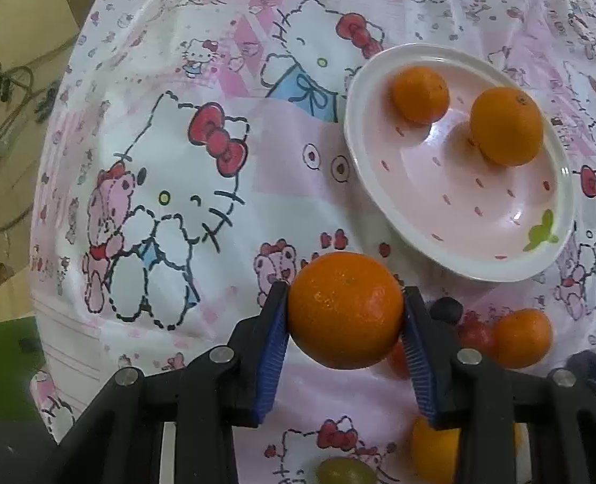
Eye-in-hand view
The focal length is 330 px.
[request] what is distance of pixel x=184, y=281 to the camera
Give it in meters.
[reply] Estimated at 0.162 meters.
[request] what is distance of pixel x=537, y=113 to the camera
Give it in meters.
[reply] Estimated at 0.178 meters.
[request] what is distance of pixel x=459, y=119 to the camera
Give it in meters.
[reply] Estimated at 0.227 meters.
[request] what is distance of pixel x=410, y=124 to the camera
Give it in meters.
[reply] Estimated at 0.221 meters.
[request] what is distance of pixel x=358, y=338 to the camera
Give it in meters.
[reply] Estimated at 0.099 meters.
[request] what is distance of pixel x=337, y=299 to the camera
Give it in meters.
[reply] Estimated at 0.102 meters.
